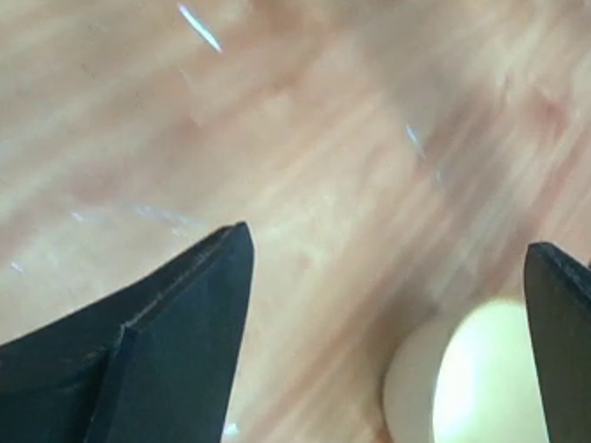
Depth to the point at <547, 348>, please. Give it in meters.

Around 0.121 m

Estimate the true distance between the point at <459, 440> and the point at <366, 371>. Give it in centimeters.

Around 6.0 cm

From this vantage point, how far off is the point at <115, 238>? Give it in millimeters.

Around 302 mm

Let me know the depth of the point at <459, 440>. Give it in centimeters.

Around 35.8 cm

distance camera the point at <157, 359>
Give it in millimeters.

Around 96 mm

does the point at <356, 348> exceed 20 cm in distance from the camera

Yes

